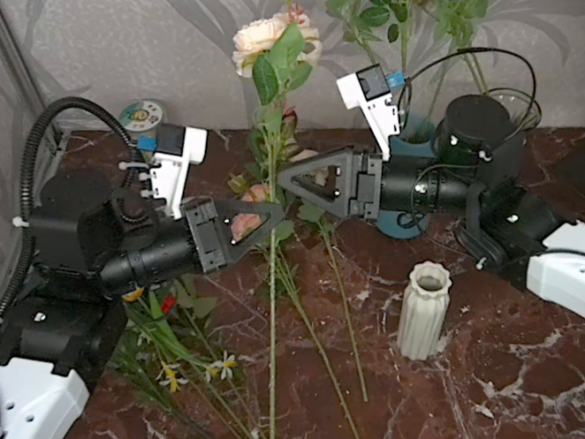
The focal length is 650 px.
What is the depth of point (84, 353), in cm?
51.1
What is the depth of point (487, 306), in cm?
100.0
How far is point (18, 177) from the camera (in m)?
0.508
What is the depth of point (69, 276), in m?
0.536
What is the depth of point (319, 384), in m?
0.917
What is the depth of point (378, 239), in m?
1.079
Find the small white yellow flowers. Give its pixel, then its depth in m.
(166, 378), 0.853 m
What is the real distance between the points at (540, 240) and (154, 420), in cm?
59.4
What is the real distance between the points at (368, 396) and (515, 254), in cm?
42.1
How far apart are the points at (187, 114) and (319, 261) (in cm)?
41.6
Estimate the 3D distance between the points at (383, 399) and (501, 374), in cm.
17.5
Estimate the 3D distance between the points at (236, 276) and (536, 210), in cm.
56.8
